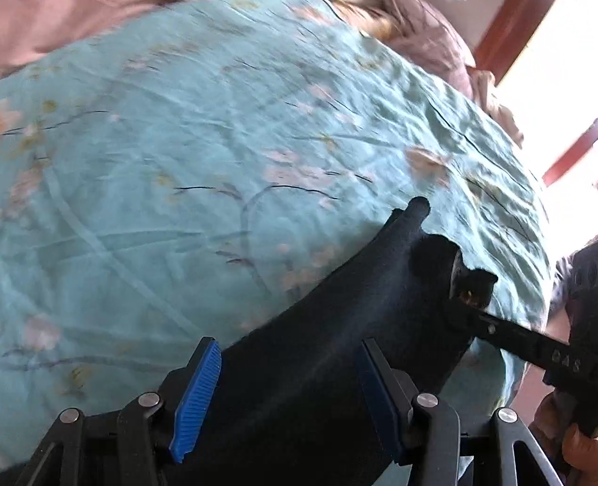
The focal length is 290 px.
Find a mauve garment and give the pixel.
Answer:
(425, 32)

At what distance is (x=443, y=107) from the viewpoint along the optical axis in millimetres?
364

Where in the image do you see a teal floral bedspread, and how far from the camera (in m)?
(200, 164), 0.218 m

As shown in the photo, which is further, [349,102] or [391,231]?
[349,102]

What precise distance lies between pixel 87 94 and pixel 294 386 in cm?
36.0

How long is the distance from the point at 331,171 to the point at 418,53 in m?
1.10

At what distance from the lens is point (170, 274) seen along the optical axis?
17.3cm

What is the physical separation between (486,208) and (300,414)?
0.916 feet

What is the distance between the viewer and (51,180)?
0.18m

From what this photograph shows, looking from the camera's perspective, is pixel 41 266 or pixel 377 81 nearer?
pixel 41 266

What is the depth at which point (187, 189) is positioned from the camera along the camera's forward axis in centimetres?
20.5

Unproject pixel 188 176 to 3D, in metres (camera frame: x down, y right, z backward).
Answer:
(-0.053, -0.085, -0.210)

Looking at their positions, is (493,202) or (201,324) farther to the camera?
(493,202)

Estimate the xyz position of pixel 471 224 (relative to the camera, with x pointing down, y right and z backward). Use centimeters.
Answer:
(-2.2, 17.3, -25.2)

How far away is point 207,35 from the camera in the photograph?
32.5 centimetres

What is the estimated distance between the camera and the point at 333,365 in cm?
15.2

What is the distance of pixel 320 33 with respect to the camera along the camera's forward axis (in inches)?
16.10

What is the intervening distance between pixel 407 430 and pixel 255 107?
284mm

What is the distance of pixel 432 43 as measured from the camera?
0.92m
